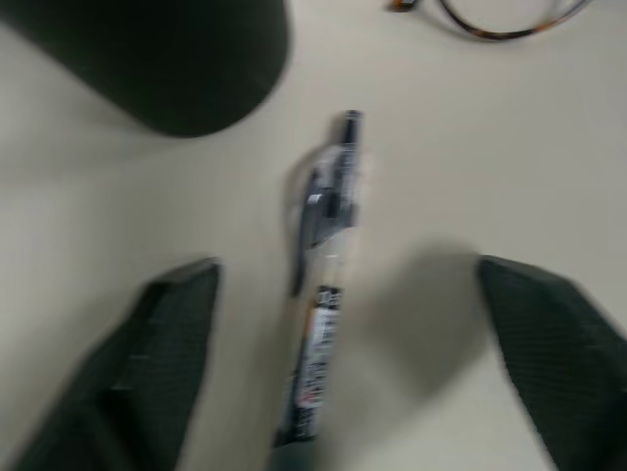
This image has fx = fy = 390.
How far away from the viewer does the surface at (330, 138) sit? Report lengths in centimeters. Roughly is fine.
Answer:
Roughly 11cm.
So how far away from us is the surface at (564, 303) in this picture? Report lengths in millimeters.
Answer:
69mm from the camera.
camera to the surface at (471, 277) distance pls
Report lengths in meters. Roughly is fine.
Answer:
It's about 0.10m away.
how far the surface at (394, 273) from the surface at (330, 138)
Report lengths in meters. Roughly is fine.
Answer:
Close to 0.04m.
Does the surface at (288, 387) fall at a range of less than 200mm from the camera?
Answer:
yes
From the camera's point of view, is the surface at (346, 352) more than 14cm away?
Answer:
no
